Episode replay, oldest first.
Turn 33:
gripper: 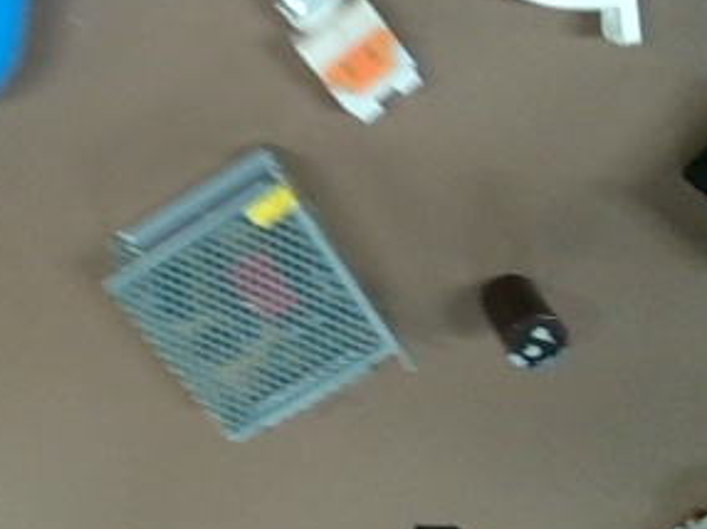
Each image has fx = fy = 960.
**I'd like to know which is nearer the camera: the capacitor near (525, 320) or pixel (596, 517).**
capacitor near (525, 320)

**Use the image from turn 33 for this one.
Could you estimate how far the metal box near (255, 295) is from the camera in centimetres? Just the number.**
46

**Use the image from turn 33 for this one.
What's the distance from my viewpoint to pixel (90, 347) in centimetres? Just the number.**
50

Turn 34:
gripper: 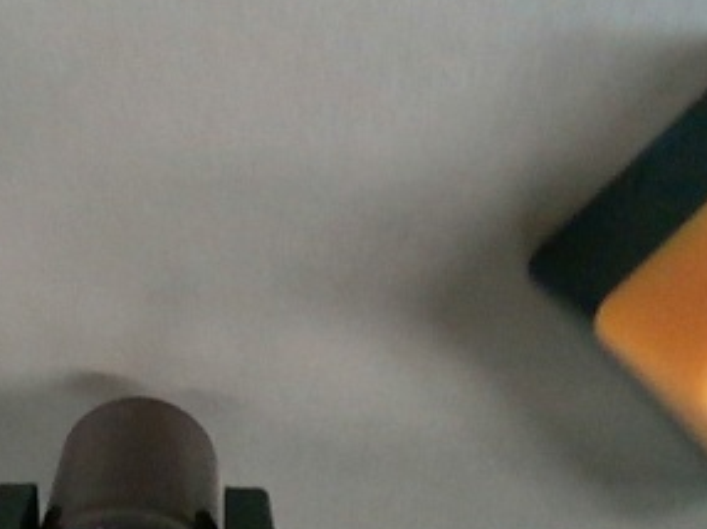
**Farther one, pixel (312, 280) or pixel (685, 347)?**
pixel (312, 280)

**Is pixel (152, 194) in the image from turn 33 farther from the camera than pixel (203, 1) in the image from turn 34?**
Yes

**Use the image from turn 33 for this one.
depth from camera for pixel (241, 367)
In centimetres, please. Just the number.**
47

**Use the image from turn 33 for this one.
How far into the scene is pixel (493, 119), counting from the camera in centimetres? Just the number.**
48

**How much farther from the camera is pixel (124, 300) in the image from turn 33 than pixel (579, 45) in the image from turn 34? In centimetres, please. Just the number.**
26

